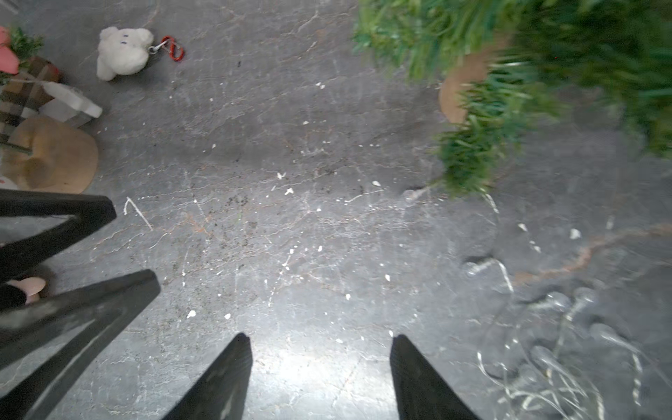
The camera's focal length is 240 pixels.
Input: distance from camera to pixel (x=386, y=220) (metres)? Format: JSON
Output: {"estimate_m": 0.282}
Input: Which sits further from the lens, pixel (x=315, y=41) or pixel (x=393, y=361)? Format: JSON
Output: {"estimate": "pixel (x=315, y=41)"}
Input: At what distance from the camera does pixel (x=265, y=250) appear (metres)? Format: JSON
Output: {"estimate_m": 0.304}
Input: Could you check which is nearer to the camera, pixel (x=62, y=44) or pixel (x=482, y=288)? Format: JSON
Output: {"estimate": "pixel (x=482, y=288)"}
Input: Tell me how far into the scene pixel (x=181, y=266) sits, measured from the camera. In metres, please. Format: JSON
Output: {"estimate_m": 0.321}
